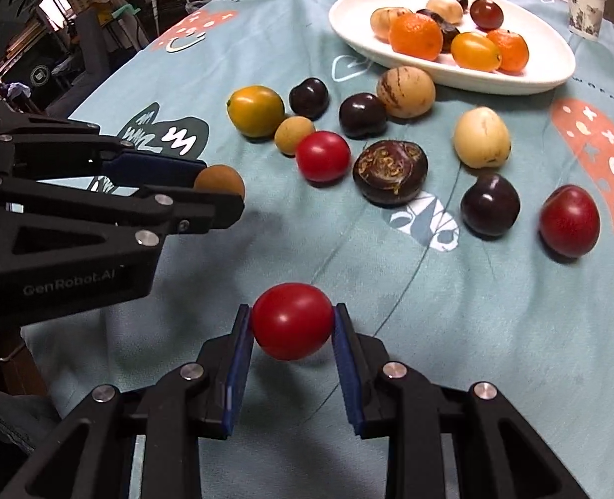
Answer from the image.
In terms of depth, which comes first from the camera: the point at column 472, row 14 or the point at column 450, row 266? point at column 450, row 266
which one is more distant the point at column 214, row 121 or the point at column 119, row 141 point at column 214, row 121
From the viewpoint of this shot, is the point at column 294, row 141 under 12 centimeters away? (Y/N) N
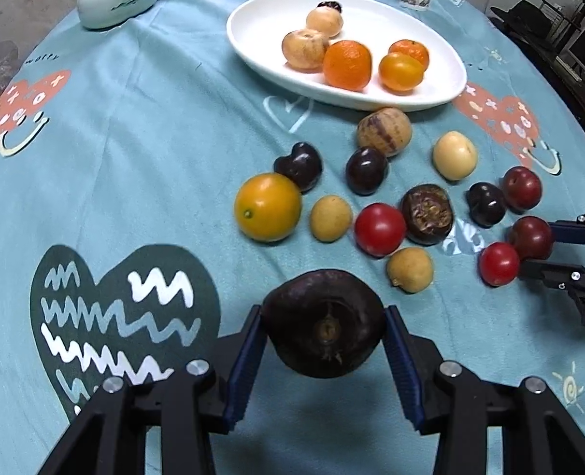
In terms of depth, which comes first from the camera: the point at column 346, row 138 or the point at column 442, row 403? point at column 442, row 403
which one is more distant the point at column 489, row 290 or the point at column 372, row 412 point at column 489, row 290
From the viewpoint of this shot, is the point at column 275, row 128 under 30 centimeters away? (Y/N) Y
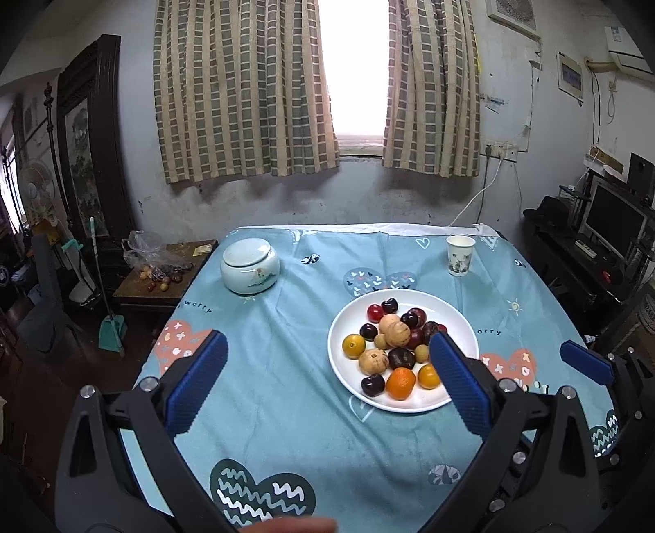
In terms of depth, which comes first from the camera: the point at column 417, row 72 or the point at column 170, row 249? point at column 417, row 72
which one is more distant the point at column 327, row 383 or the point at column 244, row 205 point at column 244, row 205
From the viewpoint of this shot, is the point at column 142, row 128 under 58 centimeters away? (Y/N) N
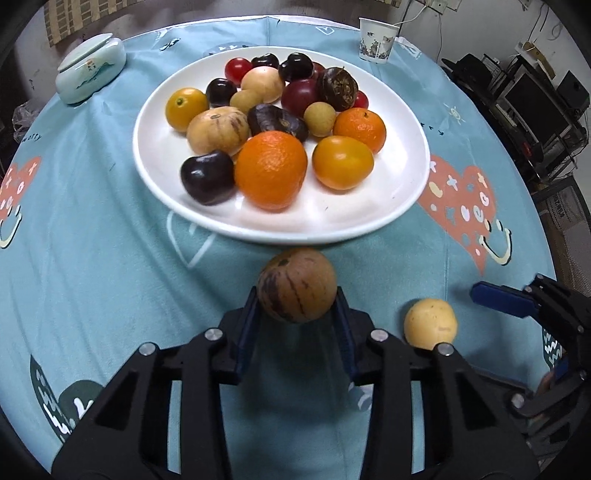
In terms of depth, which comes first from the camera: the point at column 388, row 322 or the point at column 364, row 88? point at column 388, row 322
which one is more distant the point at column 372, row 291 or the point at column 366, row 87 point at column 366, row 87
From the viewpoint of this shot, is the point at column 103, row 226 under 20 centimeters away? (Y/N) Y
